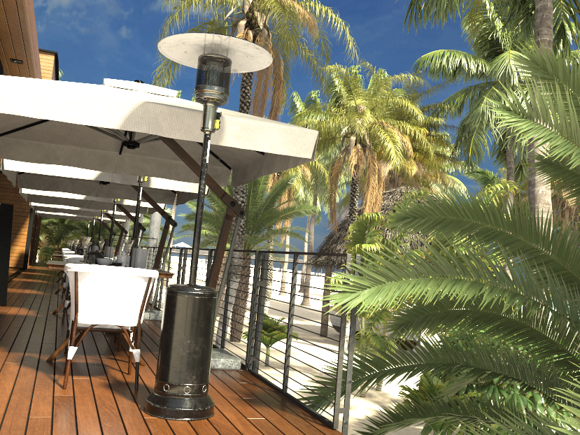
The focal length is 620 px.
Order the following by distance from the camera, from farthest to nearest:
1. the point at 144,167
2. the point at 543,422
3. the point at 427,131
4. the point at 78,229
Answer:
the point at 78,229, the point at 427,131, the point at 144,167, the point at 543,422

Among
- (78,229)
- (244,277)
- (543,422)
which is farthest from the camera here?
(78,229)

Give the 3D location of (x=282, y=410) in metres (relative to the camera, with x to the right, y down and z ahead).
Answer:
(-0.05, 1.19, 3.85)

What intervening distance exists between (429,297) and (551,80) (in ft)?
6.30

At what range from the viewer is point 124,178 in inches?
286

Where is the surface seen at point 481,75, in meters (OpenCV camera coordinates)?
(8.82, -6.52, 28.63)

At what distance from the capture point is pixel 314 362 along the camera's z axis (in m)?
18.1

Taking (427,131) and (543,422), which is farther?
(427,131)

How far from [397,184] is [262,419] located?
87.3 feet

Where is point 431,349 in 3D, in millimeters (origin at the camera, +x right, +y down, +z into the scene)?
(941, 878, 4186)

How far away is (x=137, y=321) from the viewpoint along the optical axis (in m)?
4.11

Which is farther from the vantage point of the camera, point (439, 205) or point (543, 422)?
point (439, 205)

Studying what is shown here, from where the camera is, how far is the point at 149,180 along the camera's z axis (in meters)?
7.36

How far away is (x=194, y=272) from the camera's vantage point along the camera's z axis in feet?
11.9

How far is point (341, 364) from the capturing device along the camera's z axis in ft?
11.6

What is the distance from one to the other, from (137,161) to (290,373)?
1015 cm

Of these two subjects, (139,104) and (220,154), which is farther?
(220,154)

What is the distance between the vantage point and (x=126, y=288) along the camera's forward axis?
3.99 metres

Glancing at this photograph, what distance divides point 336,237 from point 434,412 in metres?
18.8

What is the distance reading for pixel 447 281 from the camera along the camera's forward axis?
3563 millimetres

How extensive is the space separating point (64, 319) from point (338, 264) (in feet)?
51.7

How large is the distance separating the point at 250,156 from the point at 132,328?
2109mm

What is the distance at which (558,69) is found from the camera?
4.28 m
